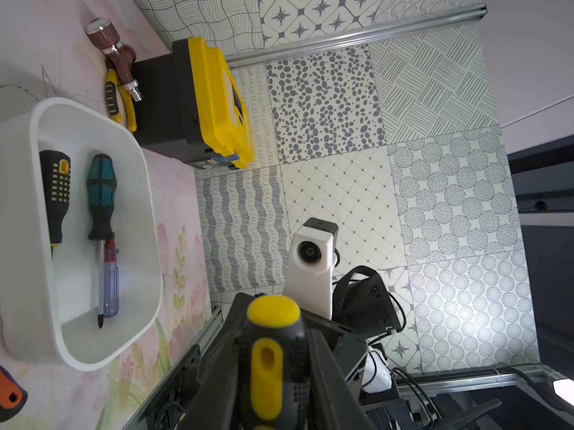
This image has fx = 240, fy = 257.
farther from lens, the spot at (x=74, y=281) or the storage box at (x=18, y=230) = The spot at (x=74, y=281).
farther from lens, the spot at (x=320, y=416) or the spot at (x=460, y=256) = The spot at (x=460, y=256).
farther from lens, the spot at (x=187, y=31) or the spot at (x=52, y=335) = The spot at (x=187, y=31).
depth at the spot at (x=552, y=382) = 71.5 cm.
